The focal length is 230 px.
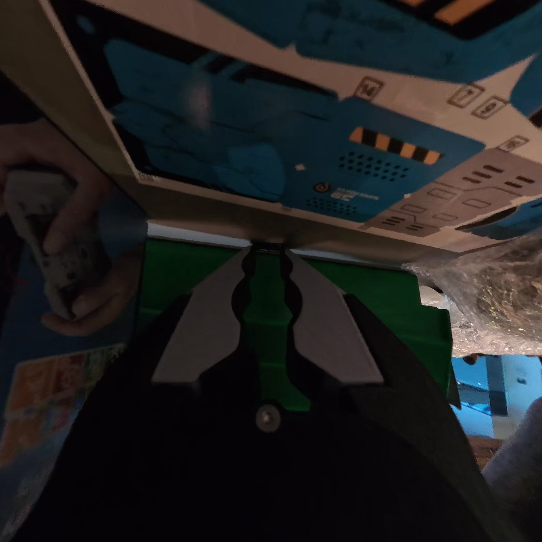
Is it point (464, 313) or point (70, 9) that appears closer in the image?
point (70, 9)

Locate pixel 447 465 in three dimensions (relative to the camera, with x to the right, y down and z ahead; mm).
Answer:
(37, 40, 47)

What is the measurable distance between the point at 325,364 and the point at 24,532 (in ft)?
0.219

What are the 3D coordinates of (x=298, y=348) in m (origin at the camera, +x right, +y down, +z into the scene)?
(0.009, 0.025, 0.072)

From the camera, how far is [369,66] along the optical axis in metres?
0.041

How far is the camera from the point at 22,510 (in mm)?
59

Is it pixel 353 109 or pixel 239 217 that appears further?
pixel 239 217

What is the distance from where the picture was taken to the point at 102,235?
0.277ft

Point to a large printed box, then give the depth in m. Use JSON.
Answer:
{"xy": [264, 117], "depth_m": 0.053}

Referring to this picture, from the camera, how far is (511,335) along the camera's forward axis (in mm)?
127

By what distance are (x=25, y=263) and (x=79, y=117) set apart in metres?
0.040

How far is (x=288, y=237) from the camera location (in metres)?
0.133

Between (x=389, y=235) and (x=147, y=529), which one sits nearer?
(x=147, y=529)

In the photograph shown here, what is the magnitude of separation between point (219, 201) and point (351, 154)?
0.184 feet

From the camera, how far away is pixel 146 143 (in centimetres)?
6.6

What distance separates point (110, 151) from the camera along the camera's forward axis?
0.232ft

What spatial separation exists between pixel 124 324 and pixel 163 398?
0.053 meters

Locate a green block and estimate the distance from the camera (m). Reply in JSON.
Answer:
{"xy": [190, 278], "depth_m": 0.145}

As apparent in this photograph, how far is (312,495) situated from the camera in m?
0.041
